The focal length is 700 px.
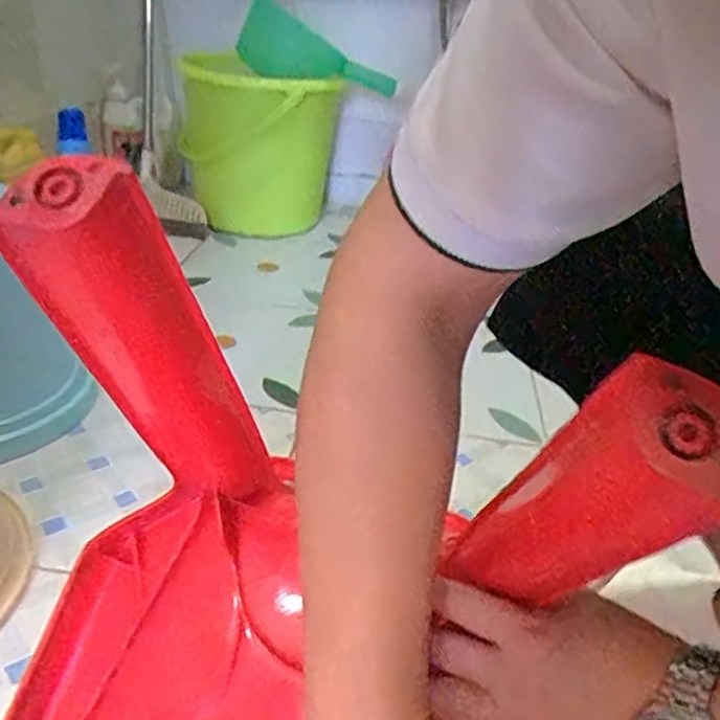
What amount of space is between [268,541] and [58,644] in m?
0.13

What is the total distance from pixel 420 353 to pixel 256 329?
965mm

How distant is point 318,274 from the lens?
1.39m

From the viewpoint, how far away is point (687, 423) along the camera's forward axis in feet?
0.59

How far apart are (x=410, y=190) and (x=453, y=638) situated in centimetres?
23.5

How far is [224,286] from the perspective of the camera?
4.037ft

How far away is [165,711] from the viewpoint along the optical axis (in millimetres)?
401

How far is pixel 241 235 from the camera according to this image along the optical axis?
4.521ft

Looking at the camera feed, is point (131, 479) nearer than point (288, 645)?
No

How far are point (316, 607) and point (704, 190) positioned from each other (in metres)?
0.24

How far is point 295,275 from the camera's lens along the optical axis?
132.8cm

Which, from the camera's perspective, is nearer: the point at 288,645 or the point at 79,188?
the point at 79,188

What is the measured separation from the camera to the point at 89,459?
769 mm

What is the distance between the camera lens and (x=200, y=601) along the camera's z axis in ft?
1.36

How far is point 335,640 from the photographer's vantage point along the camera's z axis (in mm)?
326

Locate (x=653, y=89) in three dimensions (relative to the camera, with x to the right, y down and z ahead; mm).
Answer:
(95, -87, 225)

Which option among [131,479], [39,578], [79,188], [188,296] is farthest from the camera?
[131,479]

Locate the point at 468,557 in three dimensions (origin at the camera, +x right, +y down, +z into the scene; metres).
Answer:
(0.057, 0.104, 0.367)

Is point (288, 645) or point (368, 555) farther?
point (288, 645)

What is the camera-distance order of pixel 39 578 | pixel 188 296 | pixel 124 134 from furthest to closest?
pixel 124 134 → pixel 39 578 → pixel 188 296

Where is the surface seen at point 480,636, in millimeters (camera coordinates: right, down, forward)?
(64, 146, 369)

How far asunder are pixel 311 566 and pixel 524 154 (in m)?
0.21

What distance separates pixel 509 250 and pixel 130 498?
0.56 m
